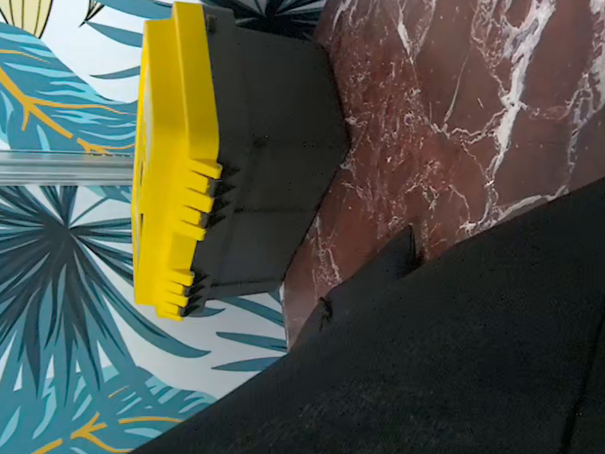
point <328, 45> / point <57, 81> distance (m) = 0.34
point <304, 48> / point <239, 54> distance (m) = 0.08
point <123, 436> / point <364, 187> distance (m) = 0.46
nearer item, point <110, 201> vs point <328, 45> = point <328, 45>
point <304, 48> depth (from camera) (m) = 0.61
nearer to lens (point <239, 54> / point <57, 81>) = point <239, 54>
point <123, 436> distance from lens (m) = 0.79
